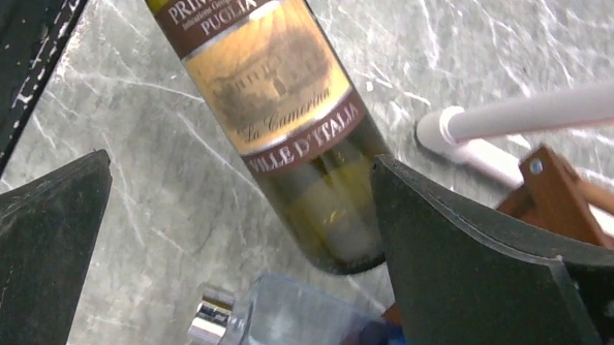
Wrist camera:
Treating the picture as a map oriented with north at the top, which is further south: the wine bottle @ (235, 19) or the chrome bottle cap @ (211, 319)?
Answer: The chrome bottle cap.
Would pulling the chrome bottle cap @ (211, 319) to the left bring it closer to the centre of the photo?
Answer: No.
